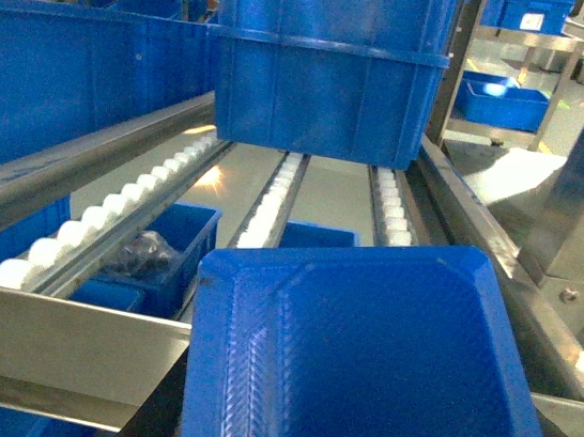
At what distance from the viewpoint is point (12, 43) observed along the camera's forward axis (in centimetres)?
44.5

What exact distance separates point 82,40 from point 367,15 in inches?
14.72

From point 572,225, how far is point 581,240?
0.013 metres

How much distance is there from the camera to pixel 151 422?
66mm

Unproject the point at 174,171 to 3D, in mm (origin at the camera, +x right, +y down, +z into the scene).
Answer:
(-152, -61, 568)

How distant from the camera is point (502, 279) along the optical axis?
35.3 cm

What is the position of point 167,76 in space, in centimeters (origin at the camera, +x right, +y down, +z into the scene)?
(-23.2, -26.5, 81.8)

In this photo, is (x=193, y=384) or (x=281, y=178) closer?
(x=193, y=384)

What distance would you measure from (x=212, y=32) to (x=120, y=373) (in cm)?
52.7

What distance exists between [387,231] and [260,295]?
1.447 ft

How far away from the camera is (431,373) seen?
0.196ft

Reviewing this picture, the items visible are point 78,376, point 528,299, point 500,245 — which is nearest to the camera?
point 78,376

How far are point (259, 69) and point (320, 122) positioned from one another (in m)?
0.119

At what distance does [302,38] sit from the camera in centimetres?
62.5

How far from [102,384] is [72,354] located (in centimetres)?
2.6

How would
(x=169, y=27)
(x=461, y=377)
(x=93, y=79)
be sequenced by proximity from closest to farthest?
1. (x=461, y=377)
2. (x=93, y=79)
3. (x=169, y=27)

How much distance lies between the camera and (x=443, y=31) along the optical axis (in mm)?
606

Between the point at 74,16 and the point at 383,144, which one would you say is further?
the point at 383,144

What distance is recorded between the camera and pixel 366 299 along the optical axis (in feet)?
0.209

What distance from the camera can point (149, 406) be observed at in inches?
2.73

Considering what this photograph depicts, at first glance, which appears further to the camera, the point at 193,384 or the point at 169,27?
the point at 169,27

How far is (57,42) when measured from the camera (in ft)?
1.677

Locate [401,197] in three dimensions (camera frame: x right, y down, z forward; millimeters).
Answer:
(146, -28, 579)
